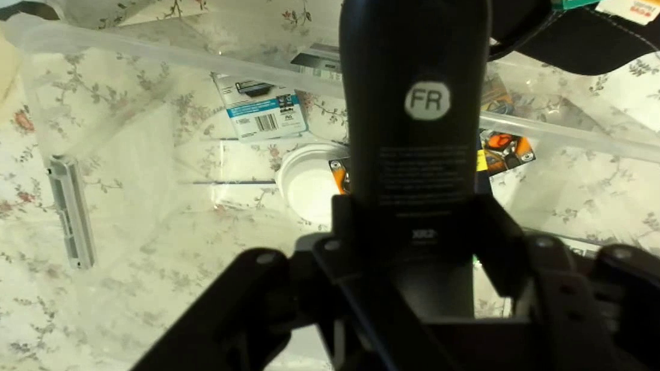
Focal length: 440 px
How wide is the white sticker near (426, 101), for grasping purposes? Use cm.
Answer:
Roughly 1.4 centimeters.
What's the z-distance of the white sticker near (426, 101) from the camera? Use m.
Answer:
Roughly 0.138 meters.
